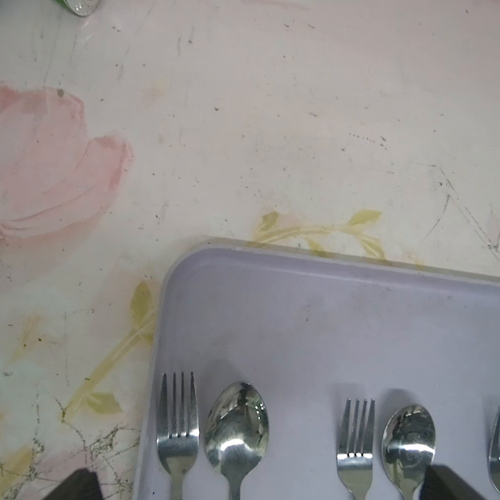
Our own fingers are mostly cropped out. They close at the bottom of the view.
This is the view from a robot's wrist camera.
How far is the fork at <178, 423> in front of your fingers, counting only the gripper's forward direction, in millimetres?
85 millimetres
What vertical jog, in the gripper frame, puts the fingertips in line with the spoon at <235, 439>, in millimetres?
67 millimetres down
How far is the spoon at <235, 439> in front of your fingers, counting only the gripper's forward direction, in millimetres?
75 millimetres
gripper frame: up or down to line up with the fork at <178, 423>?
down
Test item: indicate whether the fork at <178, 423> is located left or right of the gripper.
left
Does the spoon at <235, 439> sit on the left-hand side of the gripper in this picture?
yes
